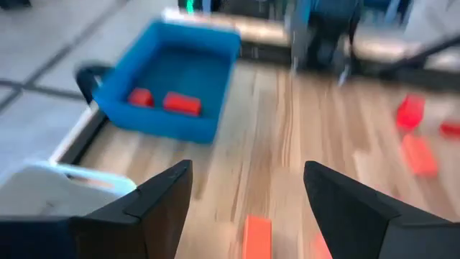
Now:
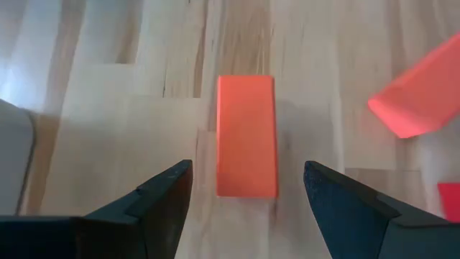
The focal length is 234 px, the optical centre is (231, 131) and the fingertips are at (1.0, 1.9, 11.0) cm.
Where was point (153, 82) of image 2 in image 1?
[210, 210]
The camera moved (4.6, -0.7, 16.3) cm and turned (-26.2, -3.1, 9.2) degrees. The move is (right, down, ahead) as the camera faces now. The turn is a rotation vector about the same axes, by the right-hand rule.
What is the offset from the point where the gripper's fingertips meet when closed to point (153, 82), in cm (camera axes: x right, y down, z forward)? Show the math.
In image 1: (210, 210)
Lens distortion: small
Corrected for the turn = (210, 210) rotated by (26.2, 3.1, -9.2) degrees = (227, 102)
Disparity in x = 227 - 153 = 74 px
Pixels from centre = 227 - 231 = -4 px
Depth = (focal length × move right - pixels from centre × move ahead) / disparity = (234 × 4.6 - (-4) × 16.3) / 74 = (1076.4 - (-65.2)) / 74 = 1141.6 / 74 = 15.4 cm
Right of the camera = (x - centre x) × depth / focal length = (153 - 231) × 15.4 / 234 = -5.1 cm
Down from the camera = (y - centre y) × depth / focal length = (82 - 131) × 15.4 / 234 = -3.2 cm
From the fingertips = (right, down, depth) - fingertips = (-5.1, -3.2, 15.4) - (1.0, 1.9, 11.0) = (-6.1, -5.1, 4.4) cm
If I closed now, would that point be between the fingertips? no
